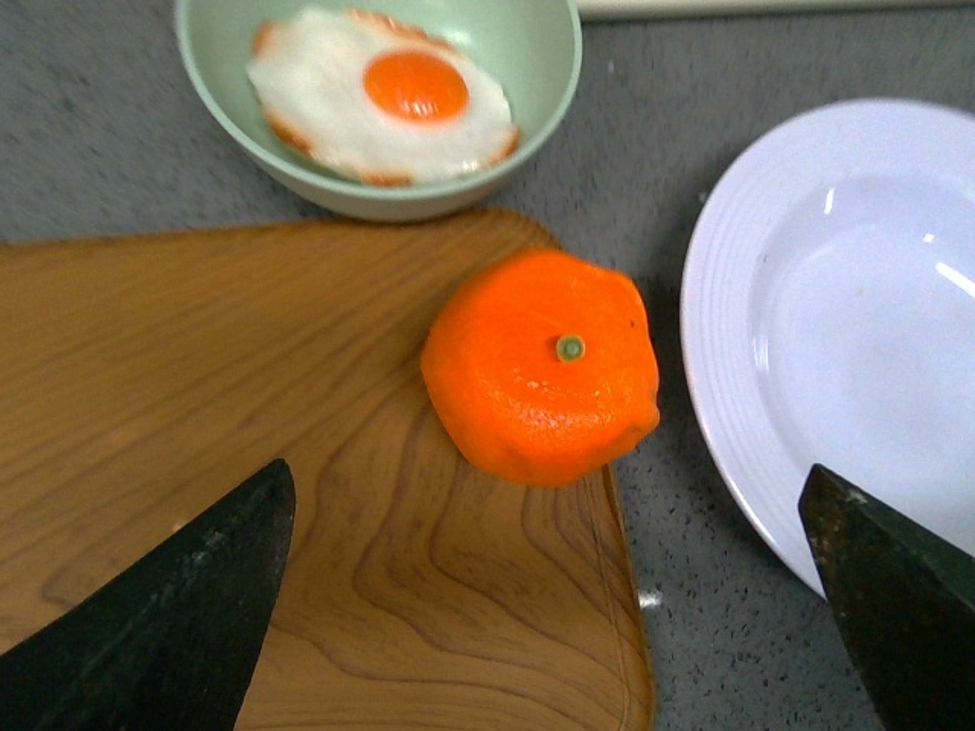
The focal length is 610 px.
quick depth q: does the orange near (540, 361) need to go farther from the cam or closer to the cam to get to the plate near (827, 293)? Farther.
In the photo, does the plate near (827, 293) lie right or left of the green bowl near (526, 41)? Right.
Moving the plate near (827, 293) horizontally to reach the orange near (540, 361): right or left? Left.
Would you say the orange near (540, 361) is wider than 10cm? No.
